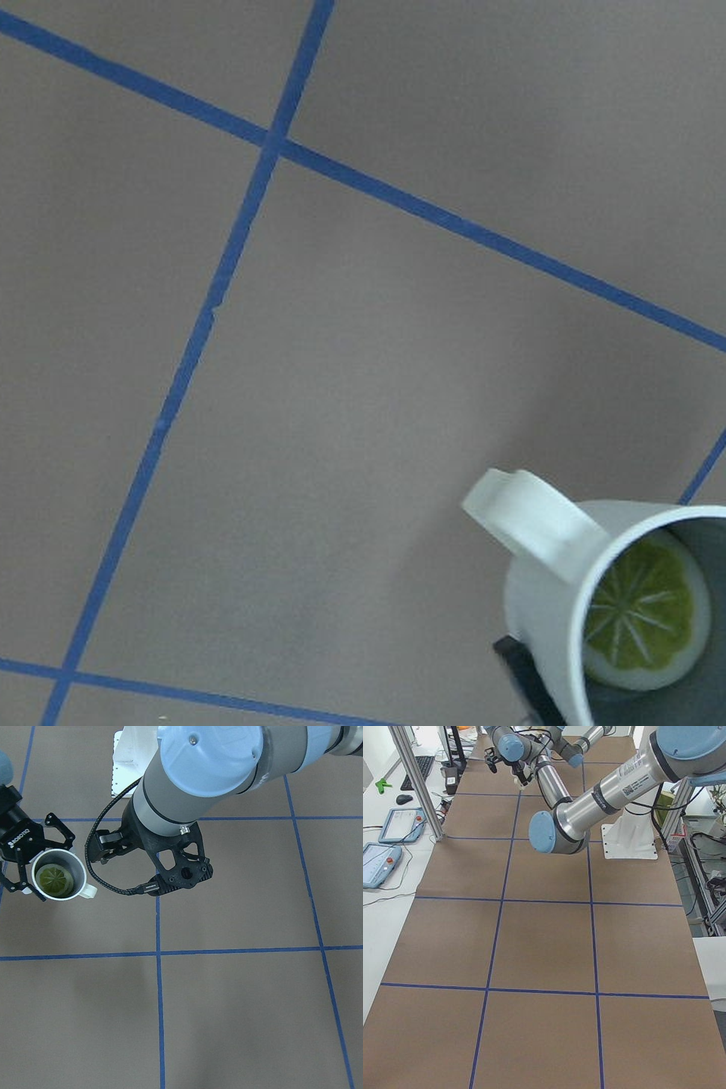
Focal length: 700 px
How much is the distance from the spot at 179,521 to the spot at 487,386 in metres? 0.227 metres
Which sits further from the lens, the spot at 487,386 or the spot at 44,97? the spot at 487,386
Which has more distance from the camera: the spot at 2,118 or the spot at 466,452? the spot at 466,452
